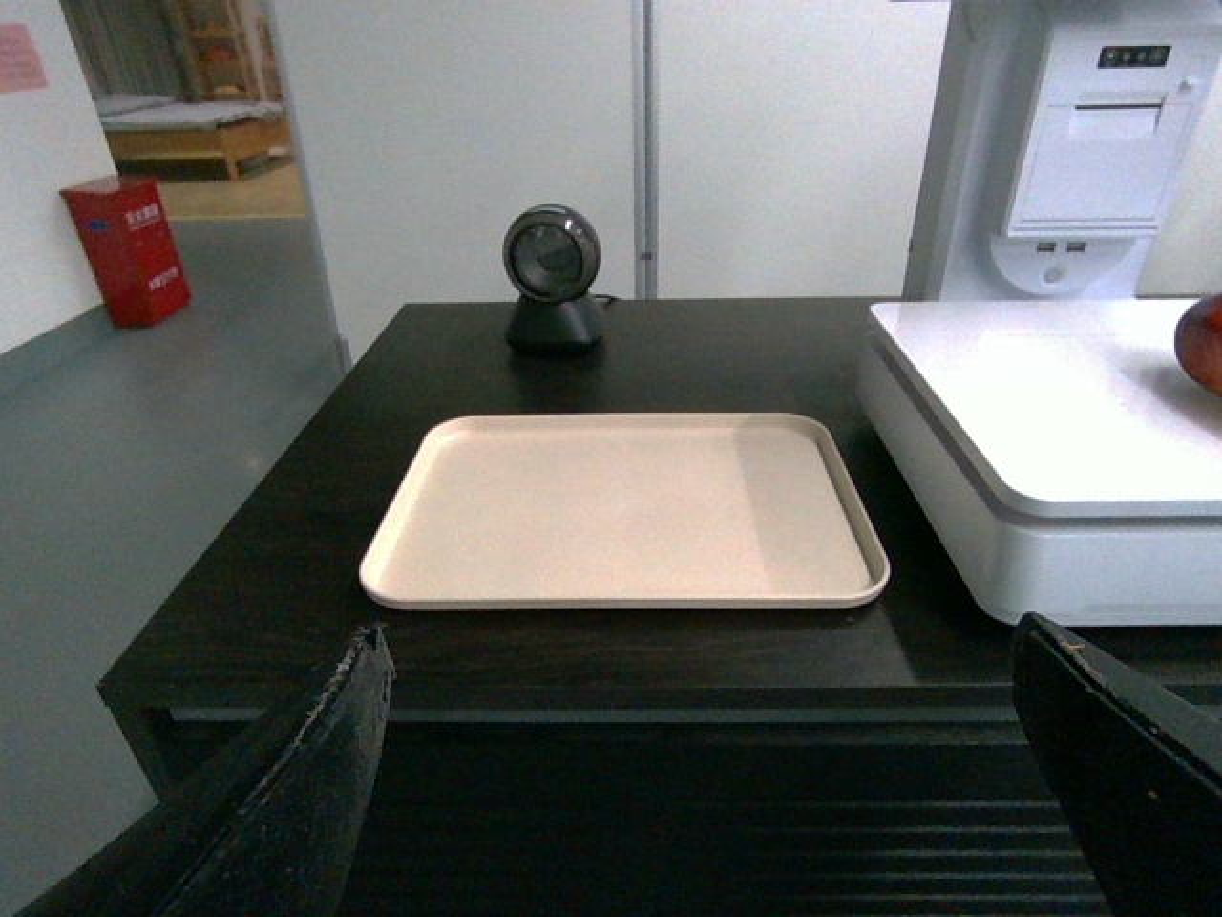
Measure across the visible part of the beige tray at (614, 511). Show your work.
Real size ≈ 30.2 cm
Opposite edges: (388, 512), (863, 510)
Size in the image = √((863 − 388)² + (512 − 510)²) = 475 px
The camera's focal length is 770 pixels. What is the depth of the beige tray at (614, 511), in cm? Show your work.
Distance from the camera = focal length × real size ÷ size in the image = 770 × 30.2 ÷ 475 = 49.0 cm
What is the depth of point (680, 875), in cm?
41.6
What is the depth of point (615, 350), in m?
0.751
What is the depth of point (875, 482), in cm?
52.5
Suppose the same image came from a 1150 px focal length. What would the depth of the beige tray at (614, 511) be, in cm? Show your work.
Distance from the camera = focal length × real size ÷ size in the image = 1150 × 30.2 ÷ 475 = 73.1 cm
